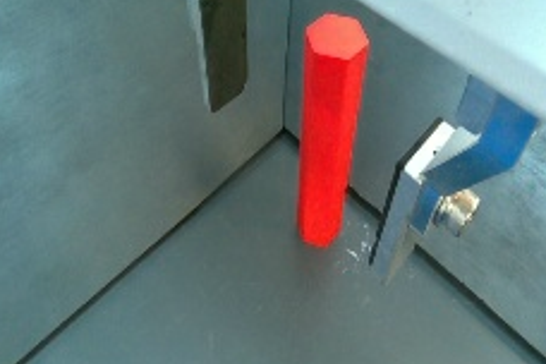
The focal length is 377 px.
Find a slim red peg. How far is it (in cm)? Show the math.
Position in the image: (329, 135)
Edge pixels: (302, 128), (354, 132)
Apparent size = √((354 − 302)² + (132 − 128)²) = 52 px
Physical size ≈ 3.9 cm
Depth = focal length × physical size / apparent size = 377 × 3.9 / 52 = 28.3 cm
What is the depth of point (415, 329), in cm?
31.2
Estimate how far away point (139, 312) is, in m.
0.322
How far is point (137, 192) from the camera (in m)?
0.335
